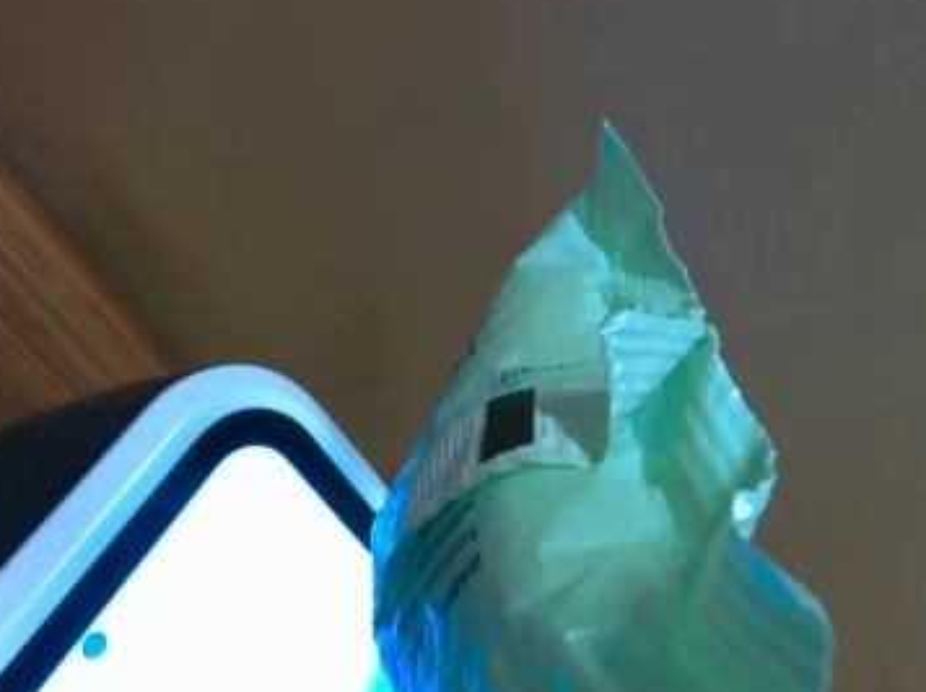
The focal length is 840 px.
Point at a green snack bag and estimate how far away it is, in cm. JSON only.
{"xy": [603, 638], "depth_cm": 6.8}
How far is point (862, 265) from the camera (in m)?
0.197
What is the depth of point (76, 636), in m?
0.121
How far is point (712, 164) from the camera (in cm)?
18.6
